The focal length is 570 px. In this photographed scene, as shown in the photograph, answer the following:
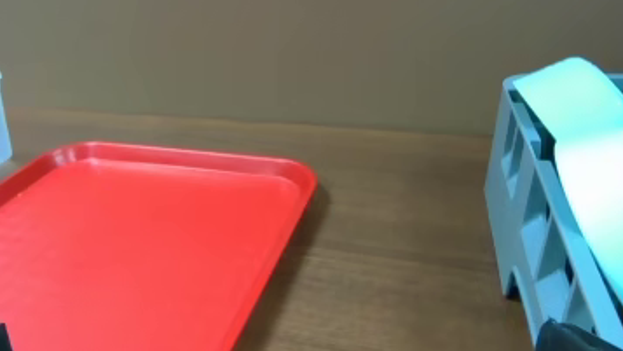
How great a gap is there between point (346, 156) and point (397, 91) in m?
0.098

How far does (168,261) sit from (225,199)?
9.4cm

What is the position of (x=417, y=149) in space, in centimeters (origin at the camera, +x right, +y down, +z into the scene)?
(10.9, -2.8, 59.4)

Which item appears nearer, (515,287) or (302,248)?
(515,287)

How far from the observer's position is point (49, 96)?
731 millimetres

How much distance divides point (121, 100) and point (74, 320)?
39.0cm

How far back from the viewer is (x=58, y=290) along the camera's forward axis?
1.337 ft

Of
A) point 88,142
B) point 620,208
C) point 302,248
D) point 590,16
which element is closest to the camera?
point 620,208

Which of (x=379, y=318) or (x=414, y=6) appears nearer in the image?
(x=379, y=318)

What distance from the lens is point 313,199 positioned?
20.14 inches

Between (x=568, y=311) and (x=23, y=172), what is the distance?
49.9 cm

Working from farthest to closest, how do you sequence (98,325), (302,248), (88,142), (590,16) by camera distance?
(88,142)
(590,16)
(302,248)
(98,325)

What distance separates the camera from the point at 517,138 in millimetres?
400

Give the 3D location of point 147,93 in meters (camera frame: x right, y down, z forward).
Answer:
(-0.206, -0.103, 0.693)

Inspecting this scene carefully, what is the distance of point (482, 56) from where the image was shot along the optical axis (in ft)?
1.901

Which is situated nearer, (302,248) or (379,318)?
(379,318)

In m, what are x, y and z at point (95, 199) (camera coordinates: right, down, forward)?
(-0.203, 0.023, 0.521)

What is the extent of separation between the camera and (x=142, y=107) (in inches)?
27.70

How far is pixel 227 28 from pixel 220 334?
0.375 metres

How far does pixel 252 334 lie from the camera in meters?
0.367

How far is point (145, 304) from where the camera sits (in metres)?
0.392

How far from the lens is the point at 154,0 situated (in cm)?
62.9

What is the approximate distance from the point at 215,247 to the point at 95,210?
0.135m
